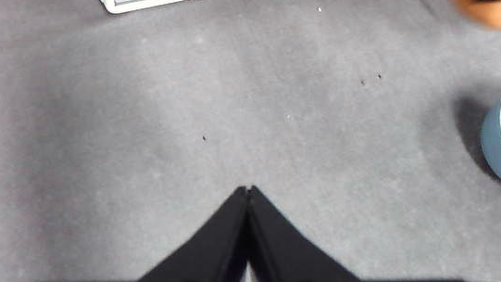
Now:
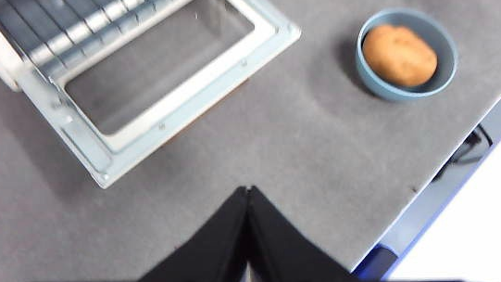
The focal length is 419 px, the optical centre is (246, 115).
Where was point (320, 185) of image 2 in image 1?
[407, 250]
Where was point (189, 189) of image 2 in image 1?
hidden
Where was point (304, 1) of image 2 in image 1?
[435, 39]
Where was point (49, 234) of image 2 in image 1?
[88, 192]
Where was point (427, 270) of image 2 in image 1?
out of view
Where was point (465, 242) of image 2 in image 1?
out of view
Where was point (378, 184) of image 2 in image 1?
[468, 273]
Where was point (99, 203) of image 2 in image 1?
[156, 177]
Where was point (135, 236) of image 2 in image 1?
[186, 232]
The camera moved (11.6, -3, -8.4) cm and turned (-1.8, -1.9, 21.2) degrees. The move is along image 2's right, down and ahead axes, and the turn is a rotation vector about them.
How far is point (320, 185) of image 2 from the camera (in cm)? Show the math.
In image 1: (407, 250)
Lens distortion: small
Without the rotation = (407, 250) rotated by (1.8, 1.9, -21.2) degrees = (458, 168)
Disparity in x = 458 - 320 = 138 px
Pixels from centre = 458 - 246 = 212 px
Depth = (focal length · move right - pixels from centre · move ahead) / disparity = (419 · 11.6 - 212 · (-8.4)) / 138 = (4860.4 - (-1780.8)) / 138 = 6641.2 / 138 = 48.1 cm
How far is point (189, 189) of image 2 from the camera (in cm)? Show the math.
In image 1: hidden, so can't triangulate
Depth by eye ≈ 47.5 cm
